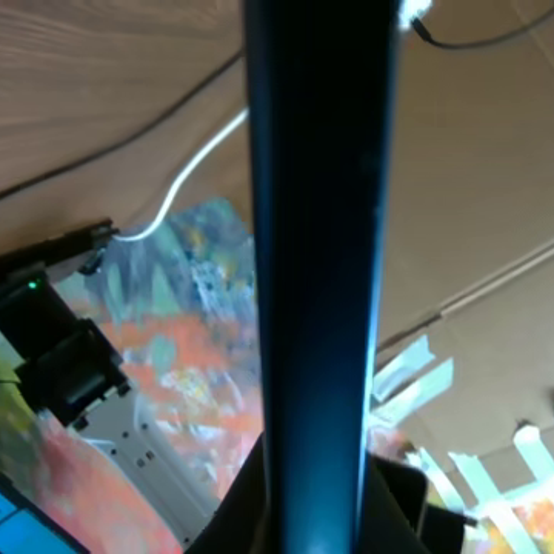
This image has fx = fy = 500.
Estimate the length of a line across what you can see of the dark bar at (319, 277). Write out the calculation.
Physical size ~ 1.2 cm
Endpoints: (257, 277), (379, 277)
Size in pixels = 379 - 257 = 122 px
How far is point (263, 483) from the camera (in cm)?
7.0
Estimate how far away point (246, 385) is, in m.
1.091
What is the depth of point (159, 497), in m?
0.455
